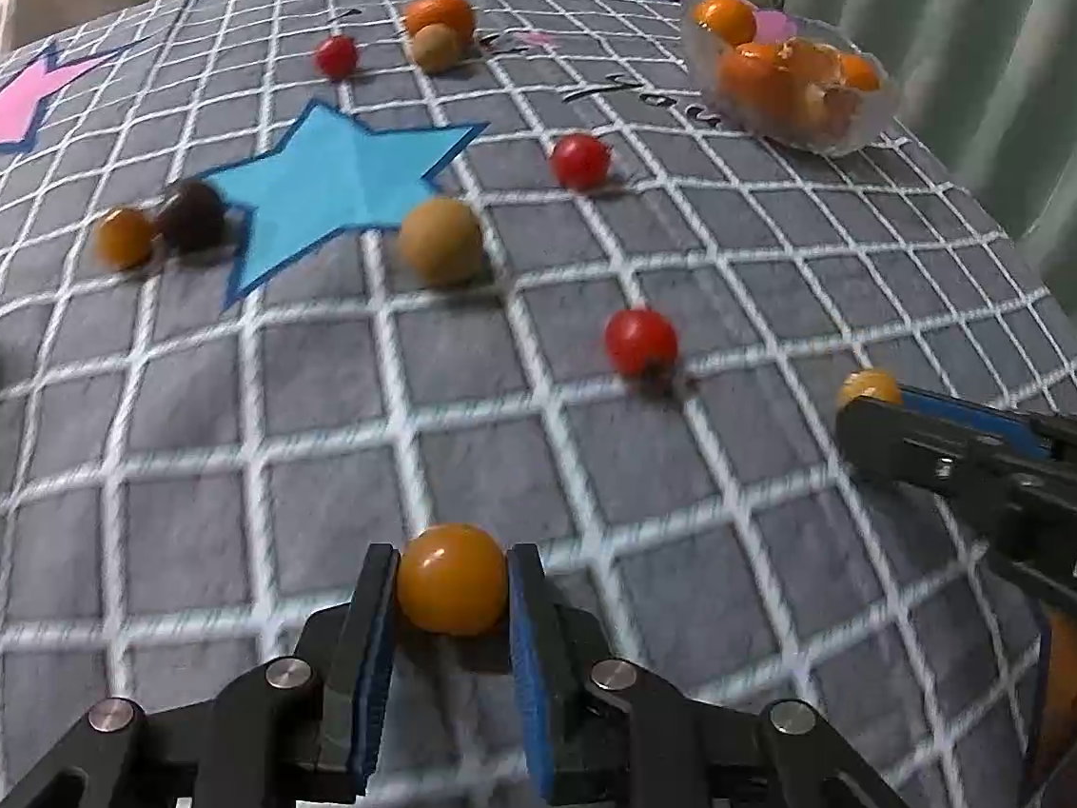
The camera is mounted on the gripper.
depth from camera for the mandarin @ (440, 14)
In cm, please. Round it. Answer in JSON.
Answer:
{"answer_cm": 26}
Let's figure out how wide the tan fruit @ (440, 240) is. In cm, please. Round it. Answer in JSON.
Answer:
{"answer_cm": 3}
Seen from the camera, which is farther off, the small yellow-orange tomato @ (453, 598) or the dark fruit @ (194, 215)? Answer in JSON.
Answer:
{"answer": "dark fruit"}
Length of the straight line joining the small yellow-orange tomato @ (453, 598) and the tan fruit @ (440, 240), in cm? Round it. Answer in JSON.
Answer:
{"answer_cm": 10}
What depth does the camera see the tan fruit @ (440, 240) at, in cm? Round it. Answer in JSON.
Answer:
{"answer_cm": 16}
